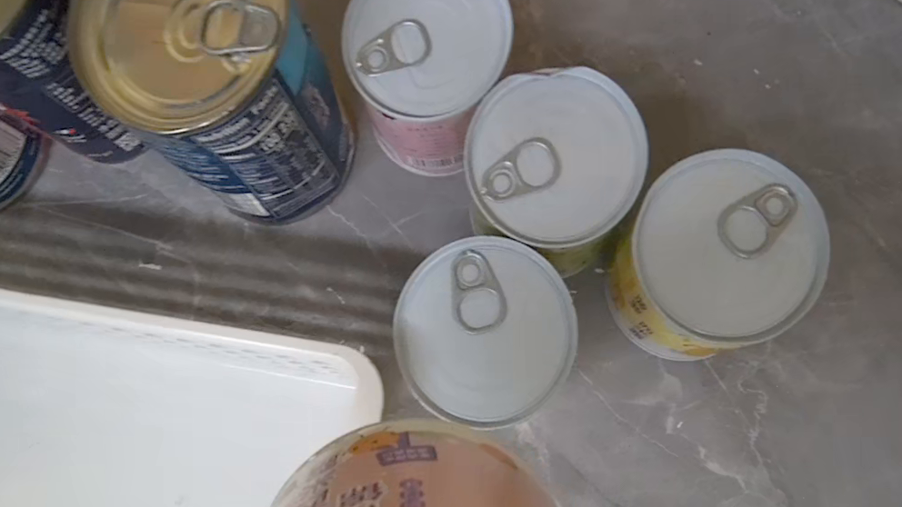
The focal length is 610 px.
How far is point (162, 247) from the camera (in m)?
0.340
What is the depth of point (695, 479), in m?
0.299
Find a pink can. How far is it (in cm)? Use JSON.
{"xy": [429, 11], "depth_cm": 27.3}
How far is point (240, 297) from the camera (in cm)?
33.3
